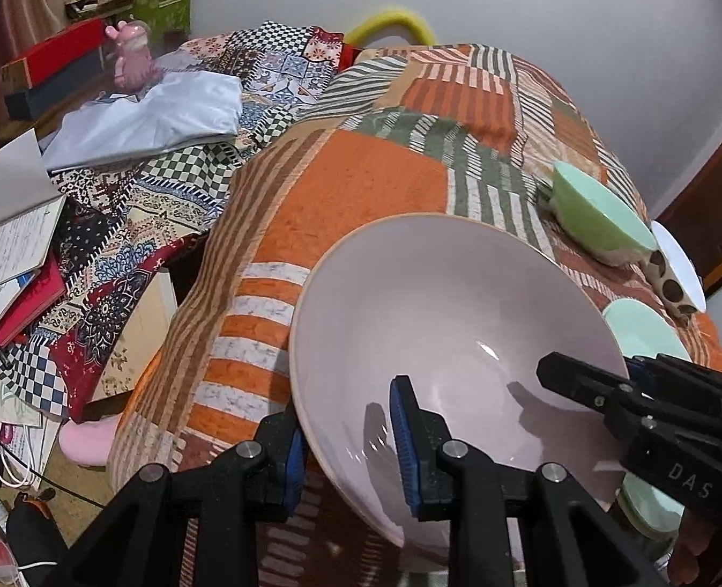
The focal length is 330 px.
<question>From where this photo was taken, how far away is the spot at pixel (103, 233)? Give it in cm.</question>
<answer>roughly 37.4 centimetres</answer>
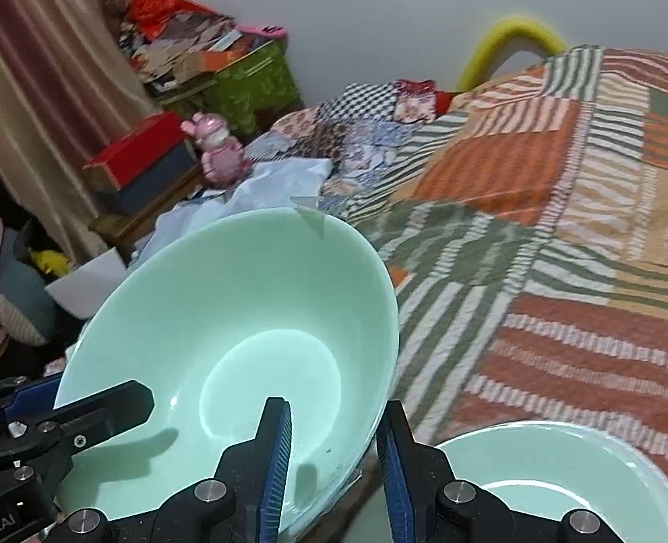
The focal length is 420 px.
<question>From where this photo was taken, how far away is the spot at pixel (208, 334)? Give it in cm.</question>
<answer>roughly 18.9 centimetres</answer>
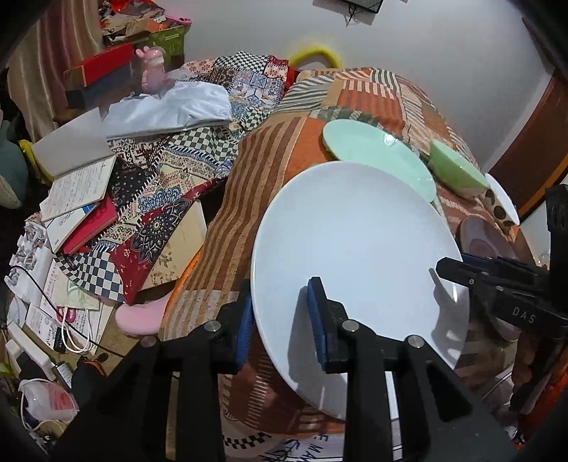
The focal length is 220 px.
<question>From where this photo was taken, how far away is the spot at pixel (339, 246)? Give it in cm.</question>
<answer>roughly 15.0 centimetres</answer>
